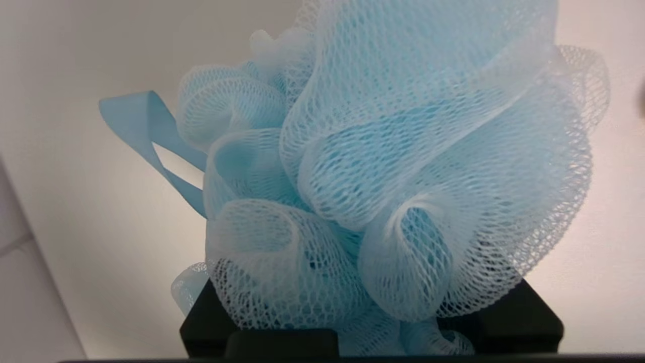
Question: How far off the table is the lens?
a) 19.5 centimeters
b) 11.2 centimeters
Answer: a) 19.5 centimeters

